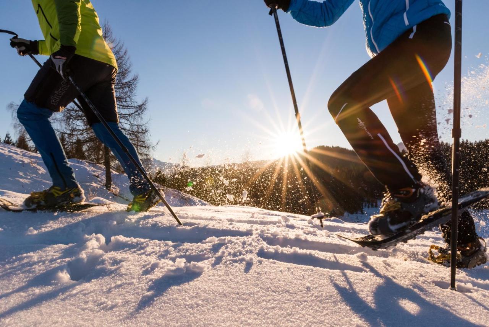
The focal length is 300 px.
Input: Which one is deeper in the image, the blue pants or the hiking boot @ (403, 209)?
Output: The blue pants
Input: Identify whichever of the black glove @ (62, 59) and the black pole shaft @ (295, 105) lies farther from the camera.
Output: The black pole shaft
Input: Estimate the distance between the camera and the black shorts over leggings @ (67, 92).
Output: 1.51 m
